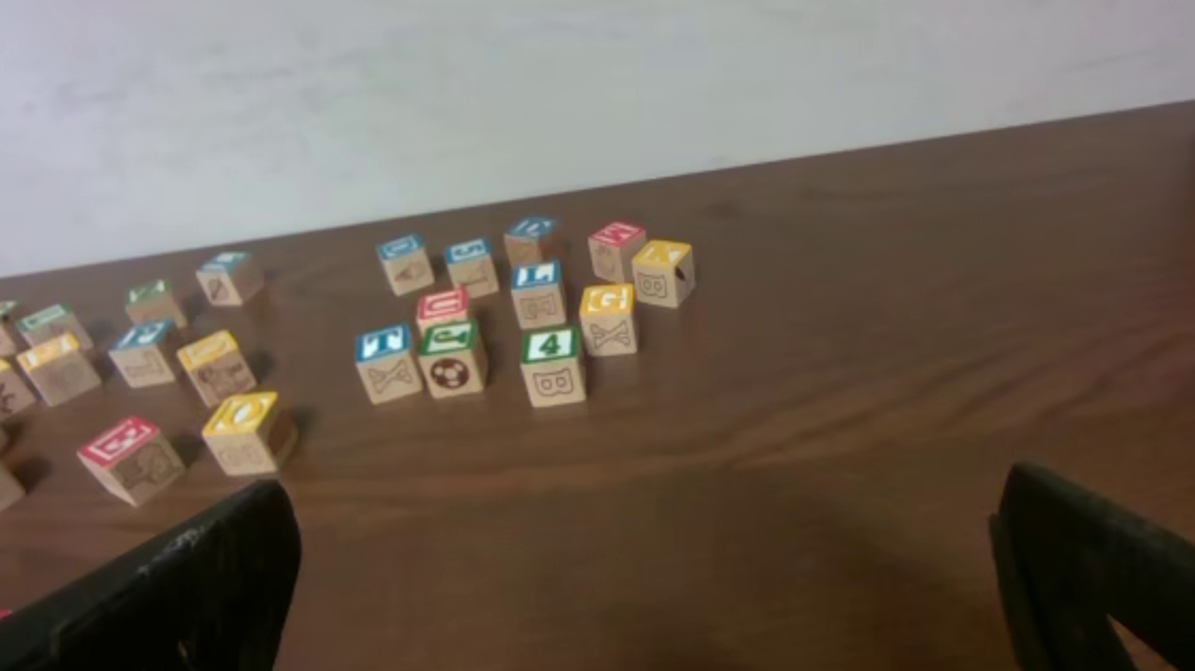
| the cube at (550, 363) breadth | 0.030 metres. |
